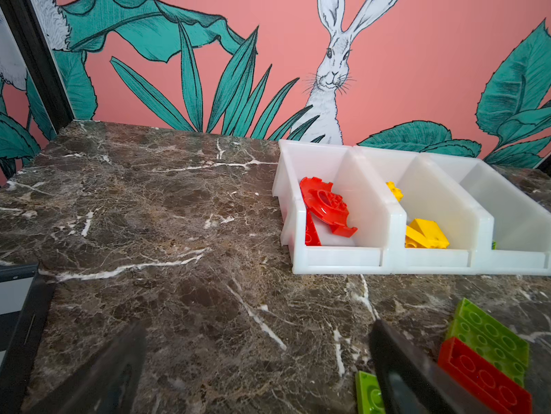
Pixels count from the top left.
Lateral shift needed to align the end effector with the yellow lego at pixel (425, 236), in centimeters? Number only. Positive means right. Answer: 23.4
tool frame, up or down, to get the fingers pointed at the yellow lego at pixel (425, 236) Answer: down
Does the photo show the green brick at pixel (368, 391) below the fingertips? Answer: yes
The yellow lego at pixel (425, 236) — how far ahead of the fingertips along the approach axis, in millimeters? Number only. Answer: 195
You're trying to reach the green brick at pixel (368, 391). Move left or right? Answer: right
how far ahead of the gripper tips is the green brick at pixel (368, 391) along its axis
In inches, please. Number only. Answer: 1.9
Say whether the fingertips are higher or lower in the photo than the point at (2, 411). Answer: higher
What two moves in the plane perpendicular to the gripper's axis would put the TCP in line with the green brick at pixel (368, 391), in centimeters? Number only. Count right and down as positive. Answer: 10.0, 14.2
